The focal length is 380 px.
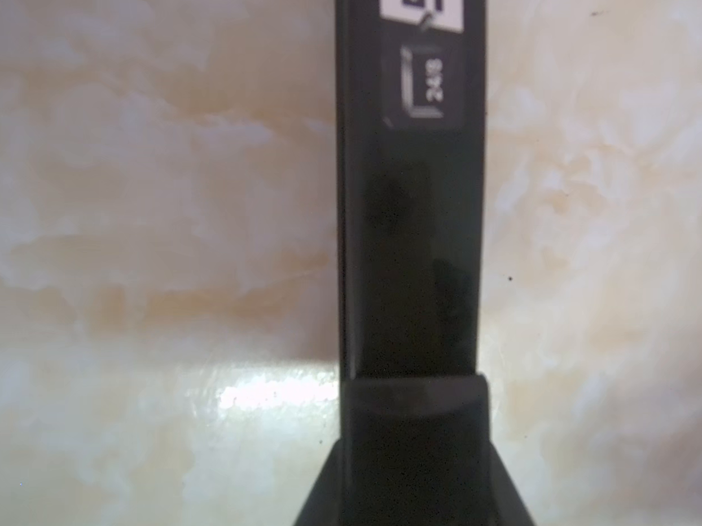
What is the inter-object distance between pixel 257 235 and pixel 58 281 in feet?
0.155

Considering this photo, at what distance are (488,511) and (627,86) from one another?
4.59 inches

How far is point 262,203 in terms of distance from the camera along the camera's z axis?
0.105 m

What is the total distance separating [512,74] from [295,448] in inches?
4.93

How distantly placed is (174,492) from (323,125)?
11.1 cm

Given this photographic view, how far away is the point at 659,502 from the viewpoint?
15.6 centimetres

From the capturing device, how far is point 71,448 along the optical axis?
12.0cm

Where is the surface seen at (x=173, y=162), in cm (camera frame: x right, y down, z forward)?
(-4.2, -2.3, 10.0)

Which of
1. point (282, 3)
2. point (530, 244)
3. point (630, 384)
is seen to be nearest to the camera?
point (282, 3)

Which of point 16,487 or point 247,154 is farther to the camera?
point 16,487

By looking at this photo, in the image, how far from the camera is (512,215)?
112 millimetres

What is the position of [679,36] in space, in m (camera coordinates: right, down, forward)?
(0.101, -0.066, 0.100)

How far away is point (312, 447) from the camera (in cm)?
12.8

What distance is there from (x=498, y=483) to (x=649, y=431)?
120 mm

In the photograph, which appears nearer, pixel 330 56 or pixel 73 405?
pixel 330 56

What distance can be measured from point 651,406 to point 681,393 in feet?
0.049

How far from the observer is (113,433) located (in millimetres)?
120

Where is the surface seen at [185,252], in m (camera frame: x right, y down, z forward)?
(-0.042, -0.003, 0.107)

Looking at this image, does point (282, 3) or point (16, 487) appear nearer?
point (282, 3)

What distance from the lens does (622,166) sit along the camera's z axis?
0.110m

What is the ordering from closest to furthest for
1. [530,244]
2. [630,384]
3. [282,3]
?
1. [282,3]
2. [530,244]
3. [630,384]

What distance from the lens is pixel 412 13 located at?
0.202ft

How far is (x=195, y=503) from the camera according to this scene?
129 millimetres
